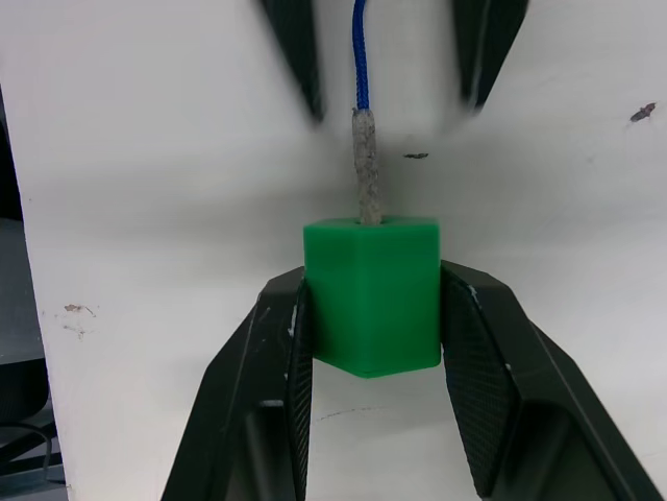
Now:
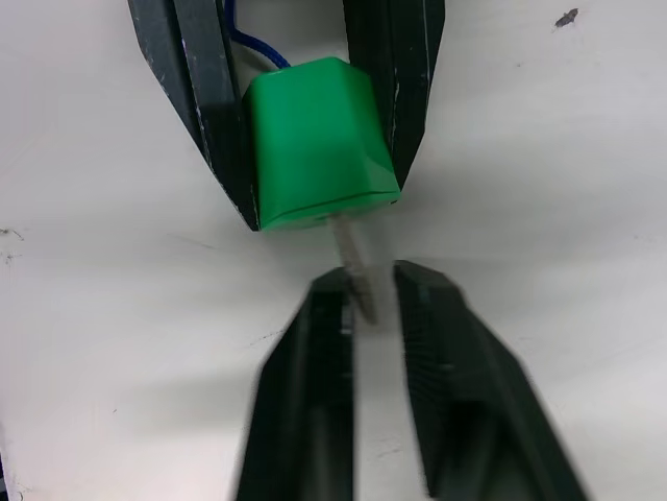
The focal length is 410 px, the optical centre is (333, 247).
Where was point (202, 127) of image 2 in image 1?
moved
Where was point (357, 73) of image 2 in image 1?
moved
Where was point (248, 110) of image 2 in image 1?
moved
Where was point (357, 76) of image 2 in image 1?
moved
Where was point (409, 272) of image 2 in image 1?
on the gripper
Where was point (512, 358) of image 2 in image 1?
on the gripper
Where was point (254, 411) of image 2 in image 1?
on the gripper
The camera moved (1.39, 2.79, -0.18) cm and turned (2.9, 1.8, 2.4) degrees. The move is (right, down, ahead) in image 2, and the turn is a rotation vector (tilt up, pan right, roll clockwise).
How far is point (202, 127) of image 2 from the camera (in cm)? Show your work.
In image 1: it moved, so can't triangulate
Depth ≈ 8.2 cm
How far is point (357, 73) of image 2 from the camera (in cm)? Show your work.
In image 1: it moved, so can't triangulate
Depth ≈ 8.5 cm
